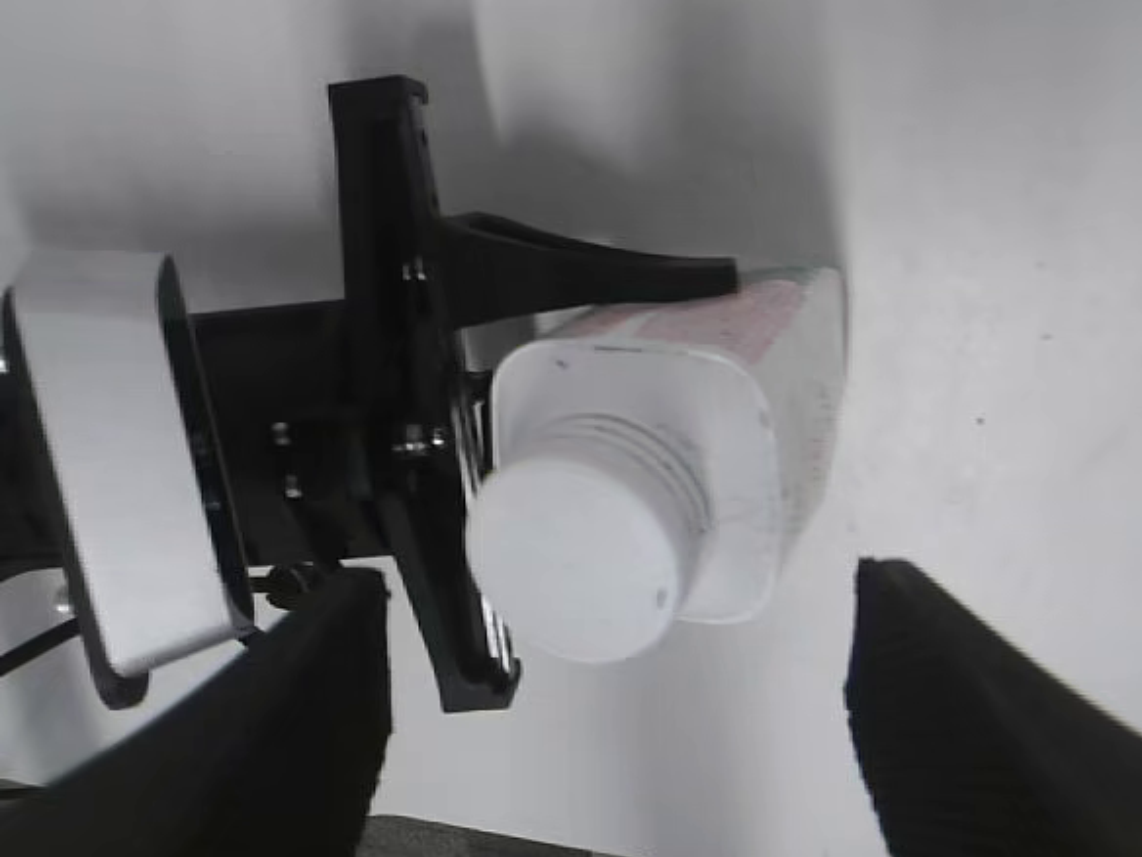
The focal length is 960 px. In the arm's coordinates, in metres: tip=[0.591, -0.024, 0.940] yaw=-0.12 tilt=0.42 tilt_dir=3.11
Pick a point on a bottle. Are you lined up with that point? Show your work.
Bottle: pixel (654, 490)
Spot straight below the gripper: (731, 470)
Error right in the image: about -0.007 m
Error up in the image: about 0.003 m
Image right, in the arm's axes = (cos(yaw), sin(yaw)) = (cos(-0.12), sin(-0.12)) = (0.993, -0.120)
Image up, in the arm's axes = (-sin(yaw), cos(yaw)) = (0.120, 0.993)
Move = error right * image right + error up * image up = -0.007 * (0.993, -0.120) + 0.003 * (0.120, 0.993) = (-0.007, 0.004) m
Goal = tip + move = (0.591, -0.024) + (-0.007, 0.004) = (0.584, -0.020) m
Length of the move = sqrt((-0.007)^2 + 0.004^2) = 0.008 m
Lined up (within 0.02 m)? 0.008 < 0.02, so yes
